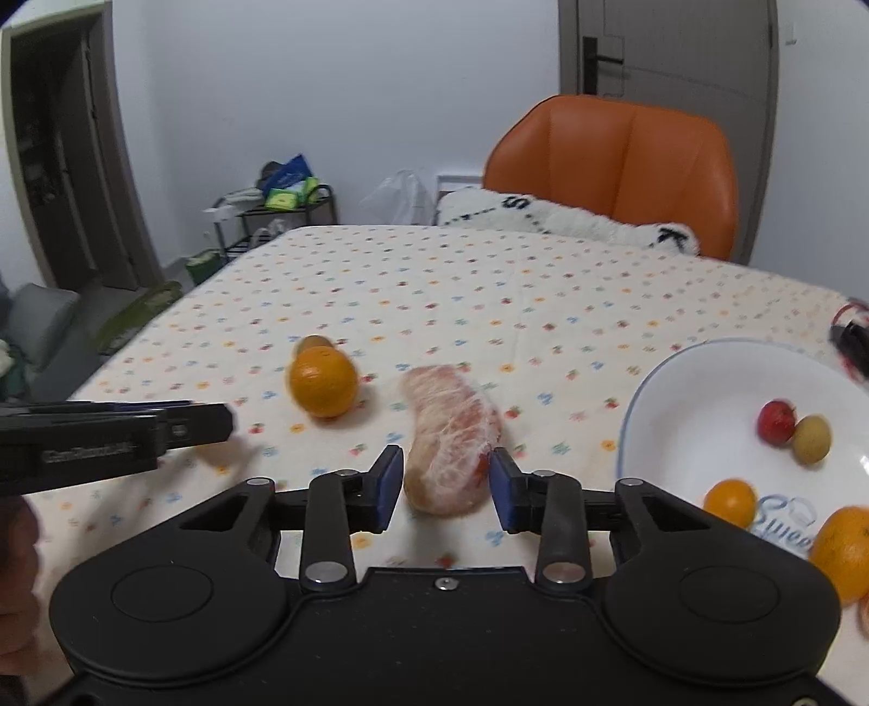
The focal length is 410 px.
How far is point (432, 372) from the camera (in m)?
0.205
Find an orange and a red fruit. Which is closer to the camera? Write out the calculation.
Orange: at (321, 378), depth ≈ 19.7 cm
Red fruit: at (776, 420), depth ≈ 15.8 cm
Compare the depths: 15.8 < 19.7
Closer to the camera: red fruit
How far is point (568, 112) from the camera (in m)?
0.644
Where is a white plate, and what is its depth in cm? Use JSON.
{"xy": [689, 435], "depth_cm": 16.9}
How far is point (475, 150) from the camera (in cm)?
147.9
